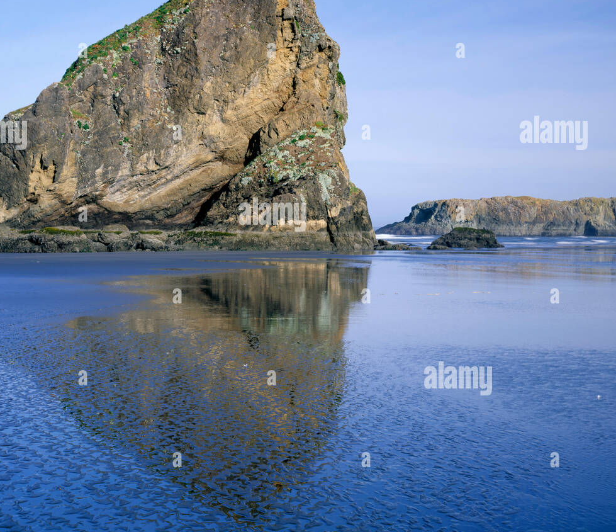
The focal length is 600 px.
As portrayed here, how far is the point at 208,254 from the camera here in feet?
167

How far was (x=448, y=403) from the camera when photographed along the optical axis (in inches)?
300

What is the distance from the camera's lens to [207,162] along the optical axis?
61.8m

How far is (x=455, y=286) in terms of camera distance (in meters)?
24.0

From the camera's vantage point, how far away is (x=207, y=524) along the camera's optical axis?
4.26 metres

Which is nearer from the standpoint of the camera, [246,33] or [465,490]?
[465,490]

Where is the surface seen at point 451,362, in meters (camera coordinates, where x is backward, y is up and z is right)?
(-9.94, -1.57, 2.32)

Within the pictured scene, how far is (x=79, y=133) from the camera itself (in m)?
58.4

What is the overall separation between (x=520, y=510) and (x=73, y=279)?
22.8 m

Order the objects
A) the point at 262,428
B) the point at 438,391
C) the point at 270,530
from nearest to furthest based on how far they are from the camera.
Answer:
the point at 270,530 < the point at 262,428 < the point at 438,391

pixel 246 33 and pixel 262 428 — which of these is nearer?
pixel 262 428

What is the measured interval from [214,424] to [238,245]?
164 feet

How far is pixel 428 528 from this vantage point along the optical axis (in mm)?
4292

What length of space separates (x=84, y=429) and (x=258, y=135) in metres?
58.1

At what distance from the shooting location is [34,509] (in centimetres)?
440

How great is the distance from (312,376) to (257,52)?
5702cm

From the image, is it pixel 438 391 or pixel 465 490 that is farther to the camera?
pixel 438 391

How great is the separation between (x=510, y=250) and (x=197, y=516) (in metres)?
66.7

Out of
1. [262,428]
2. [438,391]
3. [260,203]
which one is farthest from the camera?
[260,203]

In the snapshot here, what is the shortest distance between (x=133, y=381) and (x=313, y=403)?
103 inches

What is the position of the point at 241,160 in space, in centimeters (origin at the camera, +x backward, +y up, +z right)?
(-6406, 1148, -718)

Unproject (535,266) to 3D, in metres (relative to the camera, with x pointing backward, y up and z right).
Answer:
(-37.71, -0.01, 13.95)

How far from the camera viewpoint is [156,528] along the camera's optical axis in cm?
416
